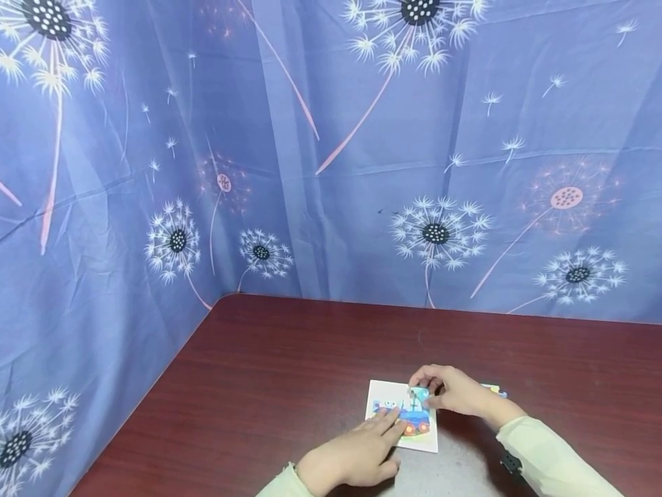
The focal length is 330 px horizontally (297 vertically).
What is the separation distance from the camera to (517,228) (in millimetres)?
571

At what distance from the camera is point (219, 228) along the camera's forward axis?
75.1cm

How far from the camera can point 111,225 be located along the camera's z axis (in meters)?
0.461

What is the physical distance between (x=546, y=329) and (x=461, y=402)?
1.047ft

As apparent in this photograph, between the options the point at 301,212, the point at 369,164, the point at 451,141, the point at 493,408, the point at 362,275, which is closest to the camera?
the point at 493,408

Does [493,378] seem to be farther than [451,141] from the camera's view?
Yes

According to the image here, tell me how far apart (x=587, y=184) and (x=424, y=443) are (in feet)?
1.647

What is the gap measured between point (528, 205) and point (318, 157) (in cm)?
36.2

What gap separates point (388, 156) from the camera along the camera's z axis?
531 millimetres

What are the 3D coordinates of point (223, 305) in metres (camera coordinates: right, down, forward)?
(-0.265, 0.156, 0.811)

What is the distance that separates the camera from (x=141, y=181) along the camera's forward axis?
515 mm

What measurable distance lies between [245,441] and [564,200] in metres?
0.663

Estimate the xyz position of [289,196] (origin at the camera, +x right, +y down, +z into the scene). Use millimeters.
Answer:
(-77, -108, 615)

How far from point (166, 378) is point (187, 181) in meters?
0.428

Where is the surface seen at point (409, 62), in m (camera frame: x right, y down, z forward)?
(0.107, -0.281, 0.448)

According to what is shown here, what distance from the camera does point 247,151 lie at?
591 millimetres

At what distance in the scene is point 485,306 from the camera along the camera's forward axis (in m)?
0.692

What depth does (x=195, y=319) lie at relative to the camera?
725mm

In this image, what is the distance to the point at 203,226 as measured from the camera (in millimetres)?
720

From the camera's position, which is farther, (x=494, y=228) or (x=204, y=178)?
(x=204, y=178)

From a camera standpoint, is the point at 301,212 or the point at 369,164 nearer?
the point at 369,164

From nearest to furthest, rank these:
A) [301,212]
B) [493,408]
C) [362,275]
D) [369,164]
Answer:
[493,408] < [369,164] < [301,212] < [362,275]

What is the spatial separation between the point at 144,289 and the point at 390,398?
17.97 inches
